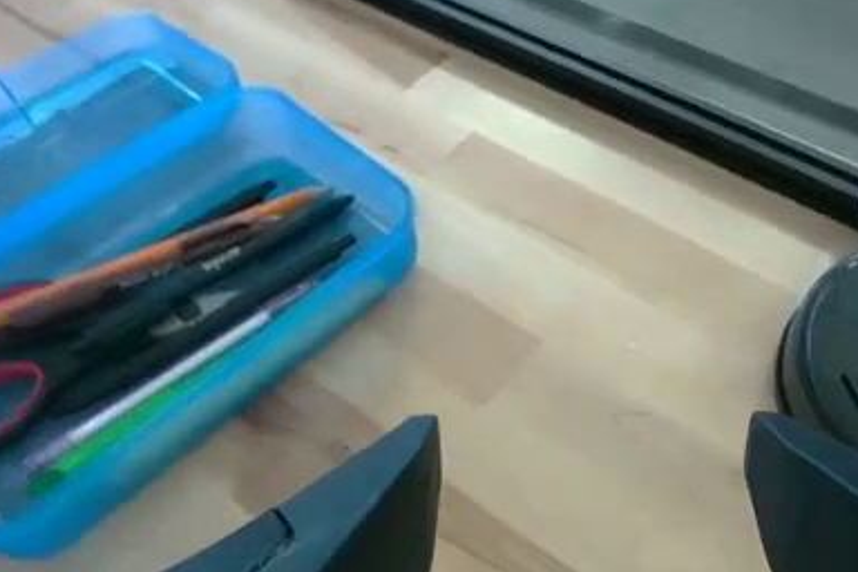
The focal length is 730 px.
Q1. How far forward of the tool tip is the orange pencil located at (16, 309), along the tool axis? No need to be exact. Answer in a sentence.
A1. The axial distance from the jaws to the orange pencil located at (16, 309) is 18 cm.

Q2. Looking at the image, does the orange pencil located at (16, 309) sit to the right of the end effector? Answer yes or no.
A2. No

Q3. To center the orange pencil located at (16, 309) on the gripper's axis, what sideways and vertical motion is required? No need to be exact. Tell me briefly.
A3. Go 23 cm left and 4 cm down.

